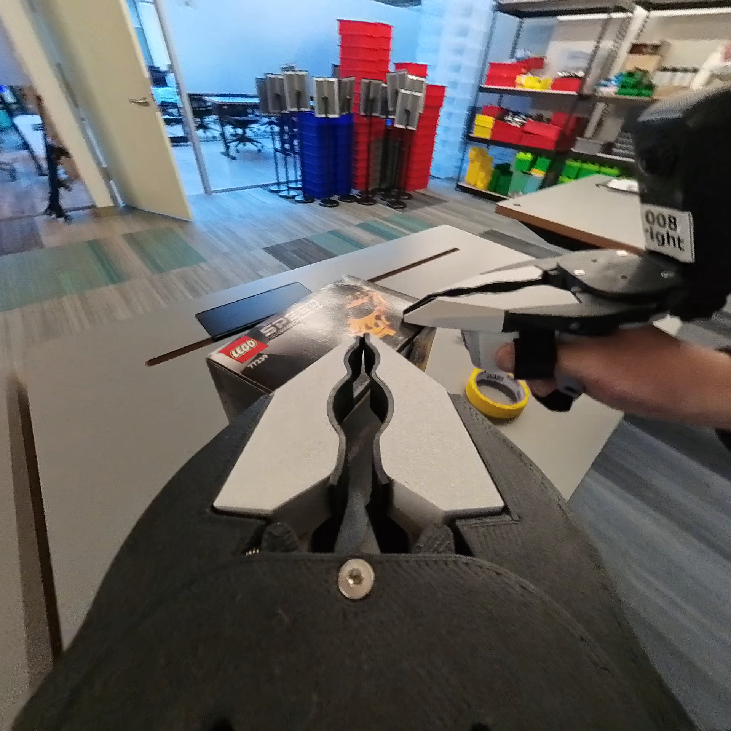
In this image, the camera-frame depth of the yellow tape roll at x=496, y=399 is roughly 0.524 m.
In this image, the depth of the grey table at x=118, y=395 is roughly 0.477 m.
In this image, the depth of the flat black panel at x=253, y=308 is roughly 0.674 m.
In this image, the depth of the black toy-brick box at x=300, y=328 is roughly 0.199 m.
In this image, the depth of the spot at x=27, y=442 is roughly 0.448 m.
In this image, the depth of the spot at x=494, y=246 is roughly 1.030 m.
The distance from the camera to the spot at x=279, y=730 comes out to 0.037 m.
